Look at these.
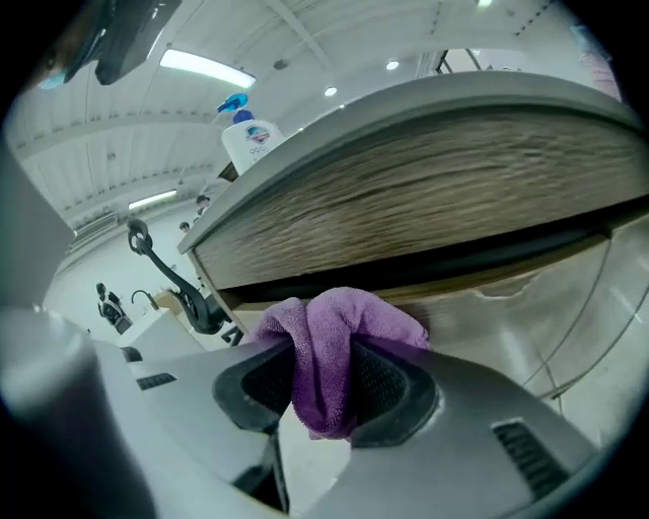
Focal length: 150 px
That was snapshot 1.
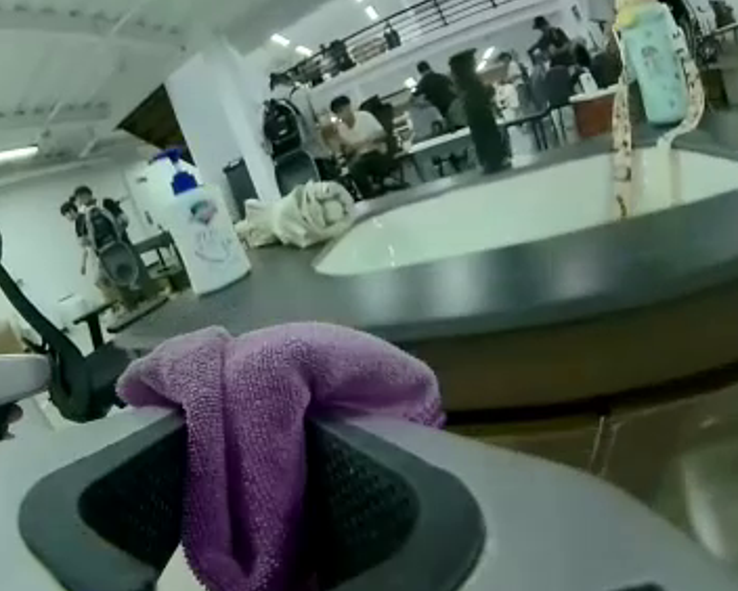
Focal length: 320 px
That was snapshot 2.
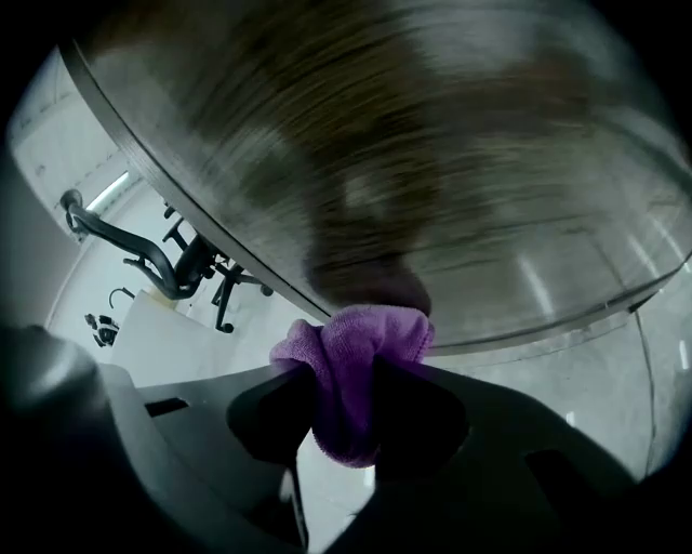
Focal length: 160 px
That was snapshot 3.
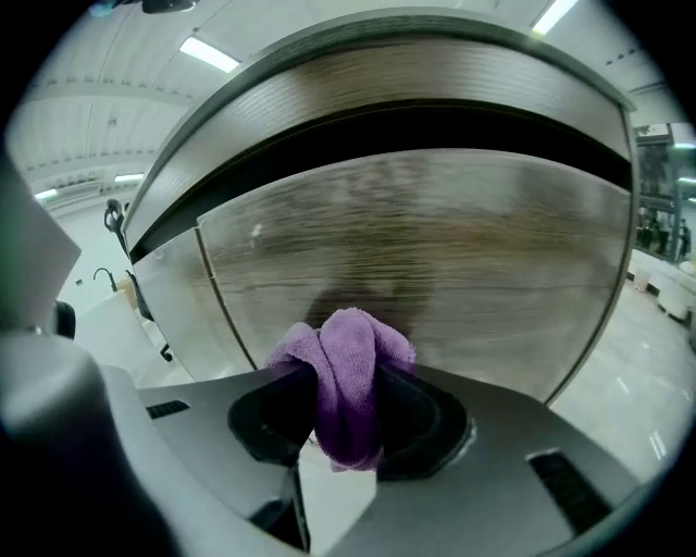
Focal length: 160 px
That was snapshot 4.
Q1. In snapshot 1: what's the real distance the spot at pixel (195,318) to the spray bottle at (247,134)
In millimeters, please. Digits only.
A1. 1029

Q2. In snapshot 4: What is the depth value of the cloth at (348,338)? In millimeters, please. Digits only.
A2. 90

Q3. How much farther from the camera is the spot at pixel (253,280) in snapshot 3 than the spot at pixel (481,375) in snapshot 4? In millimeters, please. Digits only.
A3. 742

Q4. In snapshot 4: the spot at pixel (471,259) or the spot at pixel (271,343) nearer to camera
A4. spot at pixel (471,259)

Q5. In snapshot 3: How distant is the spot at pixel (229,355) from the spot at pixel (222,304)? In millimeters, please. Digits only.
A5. 291

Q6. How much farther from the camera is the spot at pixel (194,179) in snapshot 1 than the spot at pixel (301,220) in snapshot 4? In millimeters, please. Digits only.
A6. 2847

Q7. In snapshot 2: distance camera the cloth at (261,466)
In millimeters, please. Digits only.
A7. 85

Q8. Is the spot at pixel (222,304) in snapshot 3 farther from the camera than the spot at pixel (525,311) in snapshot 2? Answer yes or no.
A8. yes

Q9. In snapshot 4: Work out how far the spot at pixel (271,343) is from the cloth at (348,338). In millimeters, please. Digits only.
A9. 92

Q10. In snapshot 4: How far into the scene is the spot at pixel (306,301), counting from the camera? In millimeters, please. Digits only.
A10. 110

